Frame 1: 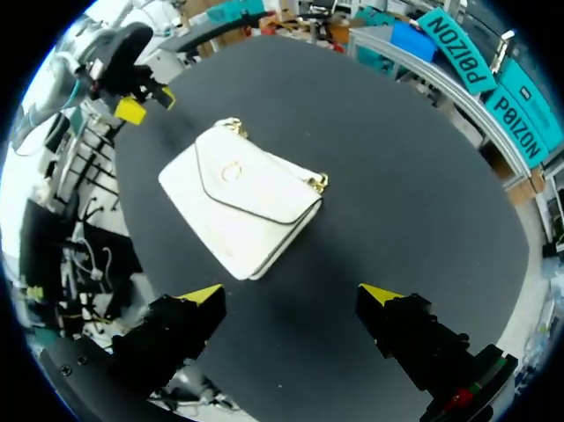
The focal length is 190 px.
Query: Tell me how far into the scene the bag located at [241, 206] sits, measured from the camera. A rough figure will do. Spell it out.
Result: One hundred ninety-six millimetres.
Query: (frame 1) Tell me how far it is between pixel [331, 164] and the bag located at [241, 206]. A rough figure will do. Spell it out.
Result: One hundred forty-six millimetres.
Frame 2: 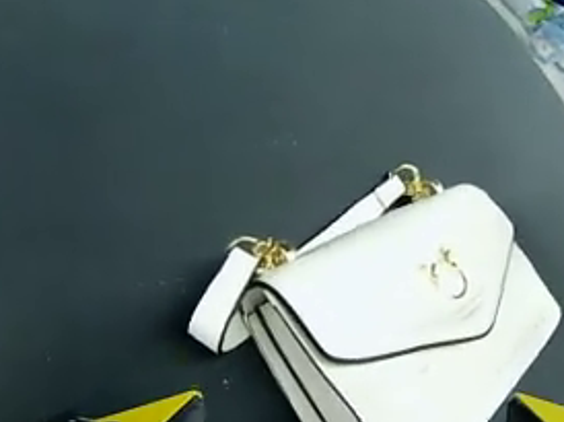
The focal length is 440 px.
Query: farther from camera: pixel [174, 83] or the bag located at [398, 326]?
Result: Pixel [174, 83].
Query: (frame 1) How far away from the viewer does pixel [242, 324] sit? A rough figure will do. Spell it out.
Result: Two hundred thirteen millimetres.
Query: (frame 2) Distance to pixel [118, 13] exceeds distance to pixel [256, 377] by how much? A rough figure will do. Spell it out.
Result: Eighty-four millimetres.
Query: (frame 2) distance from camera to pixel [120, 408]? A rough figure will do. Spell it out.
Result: One hundred eighty-eight millimetres.
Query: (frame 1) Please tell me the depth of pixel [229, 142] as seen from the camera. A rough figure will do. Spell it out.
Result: Two hundred twenty-six millimetres.
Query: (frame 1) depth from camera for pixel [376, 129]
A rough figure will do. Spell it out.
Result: Two hundred seventy-six millimetres.
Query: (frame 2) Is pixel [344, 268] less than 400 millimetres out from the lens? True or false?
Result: True.
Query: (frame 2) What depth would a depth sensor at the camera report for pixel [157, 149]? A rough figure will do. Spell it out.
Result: Two hundred sixty-six millimetres.
